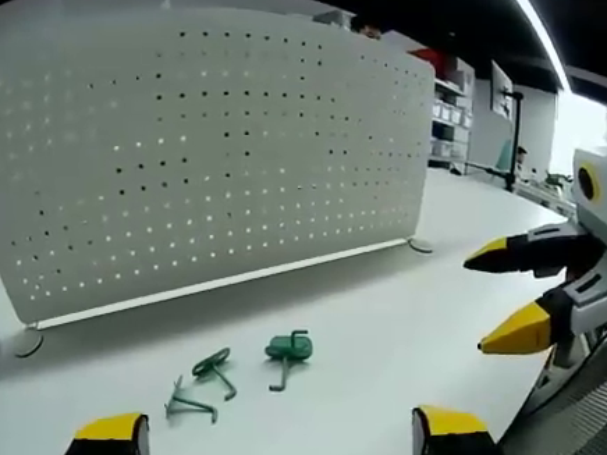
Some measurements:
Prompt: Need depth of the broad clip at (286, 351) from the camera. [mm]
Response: 272 millimetres

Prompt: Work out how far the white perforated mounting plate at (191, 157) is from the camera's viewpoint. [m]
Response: 0.322 metres

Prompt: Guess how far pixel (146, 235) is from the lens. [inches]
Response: 12.6 inches

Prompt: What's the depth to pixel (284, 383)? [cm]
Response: 24.3 centimetres

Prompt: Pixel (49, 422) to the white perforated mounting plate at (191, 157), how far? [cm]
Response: 32.5 centimetres

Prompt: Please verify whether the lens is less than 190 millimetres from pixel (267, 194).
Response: No

